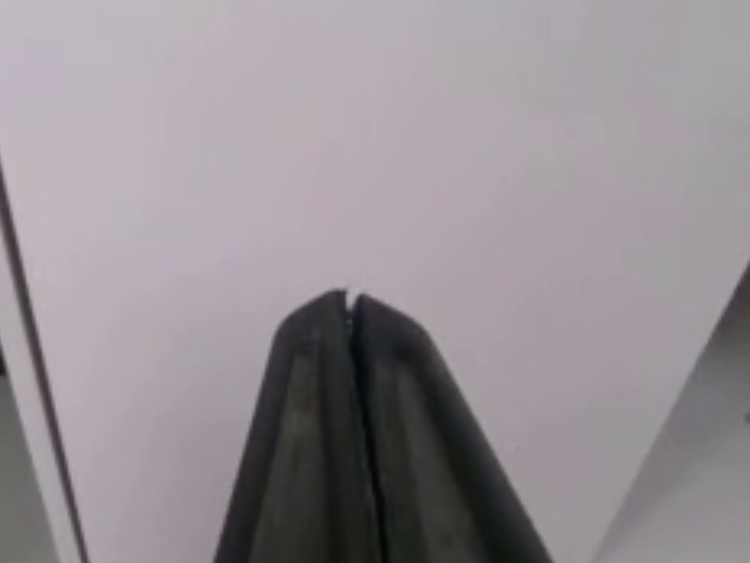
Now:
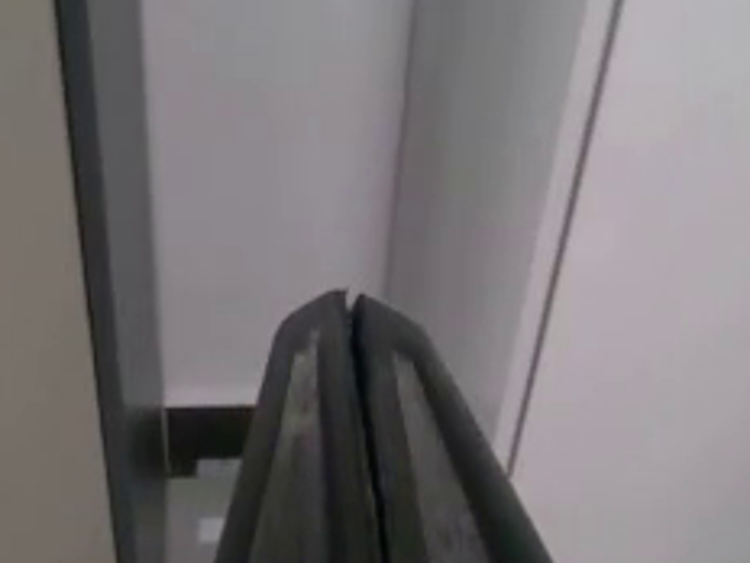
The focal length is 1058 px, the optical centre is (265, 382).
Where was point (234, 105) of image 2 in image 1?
out of view
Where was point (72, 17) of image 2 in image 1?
out of view
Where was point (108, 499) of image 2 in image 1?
out of view
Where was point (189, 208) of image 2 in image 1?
out of view
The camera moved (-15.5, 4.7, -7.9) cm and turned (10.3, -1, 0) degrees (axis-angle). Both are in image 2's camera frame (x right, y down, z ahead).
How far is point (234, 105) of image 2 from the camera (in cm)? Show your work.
Match in image 1: out of view, so can't triangulate
Depth by eye ≈ 54.2 cm
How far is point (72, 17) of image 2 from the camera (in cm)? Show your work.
Match in image 1: out of view, so can't triangulate
Depth by eye ≈ 28.3 cm
